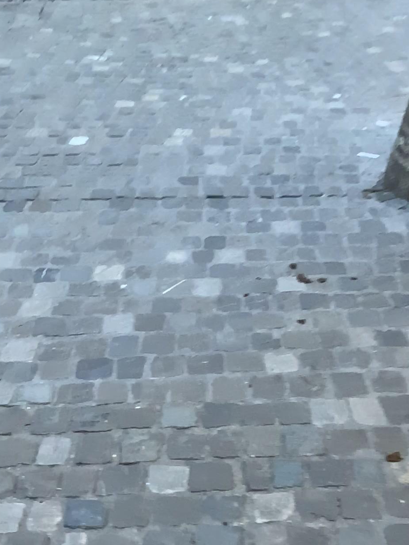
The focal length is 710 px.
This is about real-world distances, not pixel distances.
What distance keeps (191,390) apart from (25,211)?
121 cm

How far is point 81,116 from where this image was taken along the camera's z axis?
11.6 ft

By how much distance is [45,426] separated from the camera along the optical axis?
1744 millimetres

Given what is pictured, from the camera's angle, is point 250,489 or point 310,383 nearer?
point 250,489

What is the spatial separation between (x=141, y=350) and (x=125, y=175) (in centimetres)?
117

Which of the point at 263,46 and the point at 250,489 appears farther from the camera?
the point at 263,46

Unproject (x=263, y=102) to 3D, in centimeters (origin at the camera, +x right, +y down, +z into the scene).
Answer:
(31, -88, 363)

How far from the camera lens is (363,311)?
6.96 feet

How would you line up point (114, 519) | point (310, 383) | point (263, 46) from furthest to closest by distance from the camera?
point (263, 46) → point (310, 383) → point (114, 519)

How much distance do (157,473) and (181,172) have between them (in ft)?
5.37

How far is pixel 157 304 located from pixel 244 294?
270 mm

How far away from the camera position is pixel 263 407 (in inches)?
70.1

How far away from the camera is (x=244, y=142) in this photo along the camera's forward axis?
10.6 ft

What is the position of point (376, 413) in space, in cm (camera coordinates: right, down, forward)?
(43, 35, 175)

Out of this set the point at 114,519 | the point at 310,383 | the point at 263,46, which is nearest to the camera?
the point at 114,519

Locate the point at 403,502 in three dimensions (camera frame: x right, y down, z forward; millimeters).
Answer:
(426, 496, 1509)

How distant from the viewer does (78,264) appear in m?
2.39

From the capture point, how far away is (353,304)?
2.15 m

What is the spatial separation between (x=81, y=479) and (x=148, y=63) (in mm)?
3107

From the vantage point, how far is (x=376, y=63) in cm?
413

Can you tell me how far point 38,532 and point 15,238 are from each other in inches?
51.5

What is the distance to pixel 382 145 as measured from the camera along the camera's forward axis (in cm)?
319
